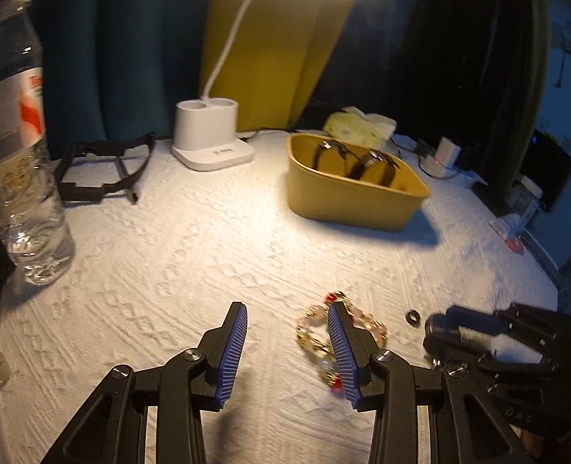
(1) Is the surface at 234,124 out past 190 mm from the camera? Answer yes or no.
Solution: yes
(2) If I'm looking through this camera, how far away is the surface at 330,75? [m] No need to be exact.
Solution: 0.63 m
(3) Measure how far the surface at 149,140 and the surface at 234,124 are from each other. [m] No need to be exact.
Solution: 0.13 m
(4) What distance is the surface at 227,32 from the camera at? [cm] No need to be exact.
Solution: 28 cm
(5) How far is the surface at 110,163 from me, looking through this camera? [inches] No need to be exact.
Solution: 11 in
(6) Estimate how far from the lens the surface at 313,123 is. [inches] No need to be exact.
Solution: 21 in
